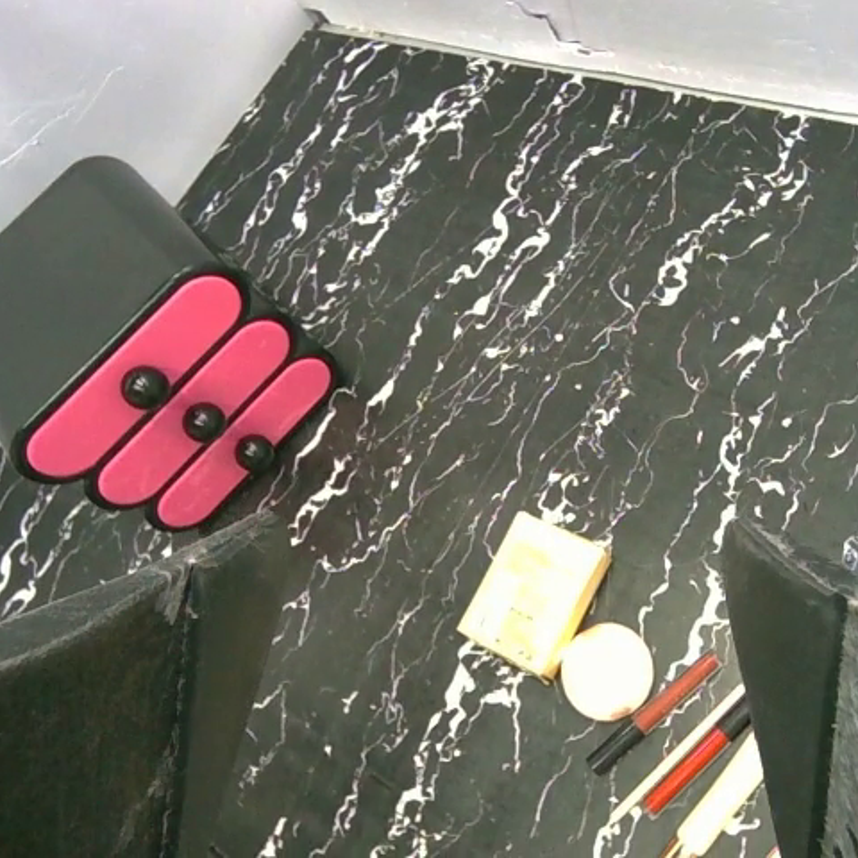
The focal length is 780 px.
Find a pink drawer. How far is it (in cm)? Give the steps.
Position in the image: (247, 358)
Opposite edges: (106, 502), (283, 325)
Span in pixels = sqrt((283 - 106)^2 + (502 - 325)^2) = 250 px
Physical span: about 18.1 cm
Distance = focal length * physical span / span in pixels = 780 * 18.1 / 250 = 56.5 cm
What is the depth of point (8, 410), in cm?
50.5
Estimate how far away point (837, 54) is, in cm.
59.3
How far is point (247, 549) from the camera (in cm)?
12.8
